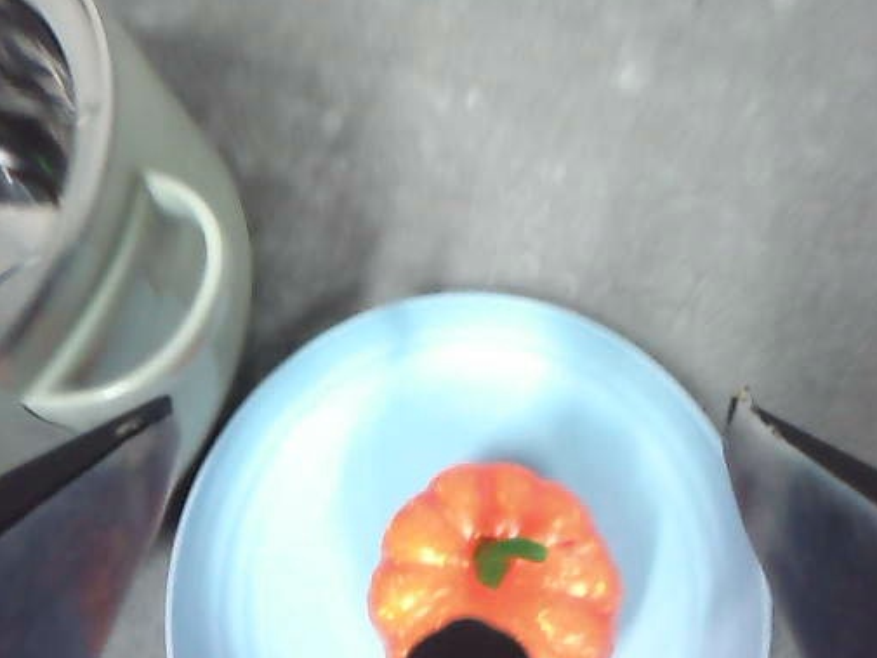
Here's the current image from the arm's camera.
<question>Side offset from my fingertips to the small orange toy pumpkin @ (497, 546) (cm)?</question>
<answer>1.2 cm right</answer>
<question>Tell me the sideways distance I'd have to cover to line up with the plate @ (419, 386). Use cm.</question>
<answer>1.4 cm left</answer>
<question>remaining gripper advance to the plate @ (419, 386) (cm)?</question>
<answer>~15.5 cm</answer>
<question>Along the approach axis only, how far from the fingertips to the small orange toy pumpkin @ (497, 546) (cm)?</question>
<answer>~6.3 cm</answer>
<question>Does the robot need to move its hand up or down, as its camera sees things, to point at the small orange toy pumpkin @ (497, 546)?</question>
<answer>down</answer>
